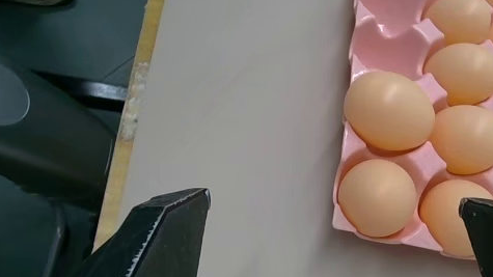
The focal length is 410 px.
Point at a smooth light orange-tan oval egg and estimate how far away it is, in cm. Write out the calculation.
Pixel: (466, 68)
Edge pixels: (447, 47), (486, 98)
Apparent size = √((486 - 447)² + (98 - 47)²) = 64 px
True size ≈ 3.9 cm
Depth = focal length × true size / apparent size = 410 × 3.9 / 64 = 25.0 cm
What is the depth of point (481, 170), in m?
0.223
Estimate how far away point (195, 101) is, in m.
0.236
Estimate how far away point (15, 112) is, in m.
0.332
